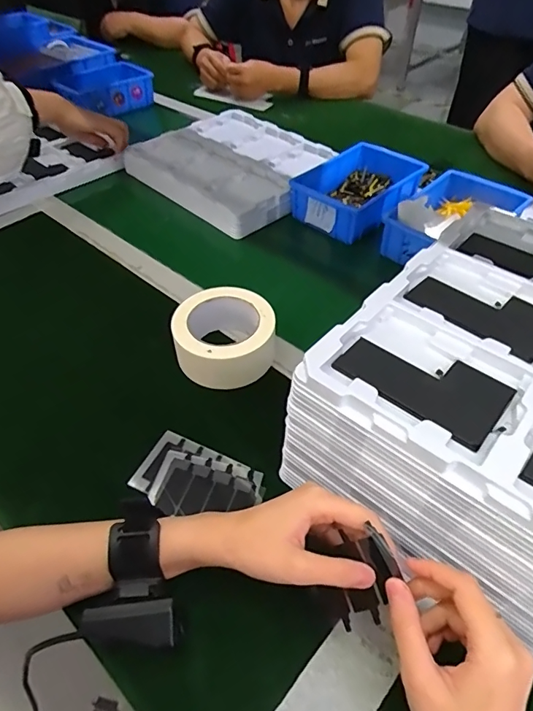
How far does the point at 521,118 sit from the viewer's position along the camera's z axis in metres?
0.86

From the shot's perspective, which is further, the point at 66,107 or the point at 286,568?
the point at 66,107

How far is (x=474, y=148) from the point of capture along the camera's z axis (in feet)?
3.01

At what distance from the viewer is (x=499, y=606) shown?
0.970 feet

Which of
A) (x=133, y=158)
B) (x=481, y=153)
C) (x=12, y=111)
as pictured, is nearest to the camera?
(x=12, y=111)

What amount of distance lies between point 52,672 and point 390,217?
104.1 centimetres

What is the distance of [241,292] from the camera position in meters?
0.51

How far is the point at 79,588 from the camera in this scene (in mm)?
314

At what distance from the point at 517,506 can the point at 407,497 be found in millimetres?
70

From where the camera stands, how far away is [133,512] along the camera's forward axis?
12.81 inches

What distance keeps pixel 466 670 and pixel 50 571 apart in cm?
27.0

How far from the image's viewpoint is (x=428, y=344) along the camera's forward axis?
1.109 feet

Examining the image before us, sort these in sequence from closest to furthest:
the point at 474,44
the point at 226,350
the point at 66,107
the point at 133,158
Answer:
the point at 226,350 → the point at 66,107 → the point at 133,158 → the point at 474,44

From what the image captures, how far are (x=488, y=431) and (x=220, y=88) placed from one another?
1133 mm

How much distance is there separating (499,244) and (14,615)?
512 millimetres

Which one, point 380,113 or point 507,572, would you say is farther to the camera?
point 380,113

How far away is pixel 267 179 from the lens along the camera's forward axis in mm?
761

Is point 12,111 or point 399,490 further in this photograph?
point 12,111

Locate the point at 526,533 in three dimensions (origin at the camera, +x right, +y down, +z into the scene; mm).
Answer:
(143, 99, 251)

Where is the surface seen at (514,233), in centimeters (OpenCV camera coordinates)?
(24.0, -11.8, 44.7)

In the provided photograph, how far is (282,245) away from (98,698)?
945 millimetres

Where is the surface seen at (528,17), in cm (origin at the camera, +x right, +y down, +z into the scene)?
(78.8, -101.9, 140.5)

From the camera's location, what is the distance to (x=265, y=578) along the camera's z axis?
0.29 m
